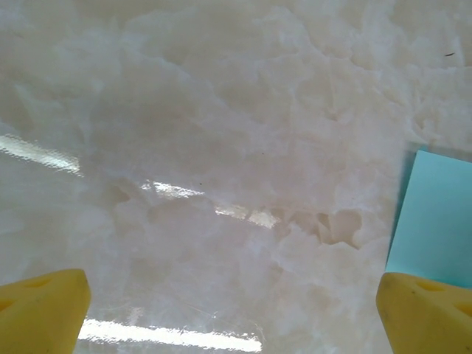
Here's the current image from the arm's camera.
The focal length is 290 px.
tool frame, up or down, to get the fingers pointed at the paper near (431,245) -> down
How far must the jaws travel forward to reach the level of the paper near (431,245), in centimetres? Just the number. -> 12.3
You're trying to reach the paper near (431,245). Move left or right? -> right
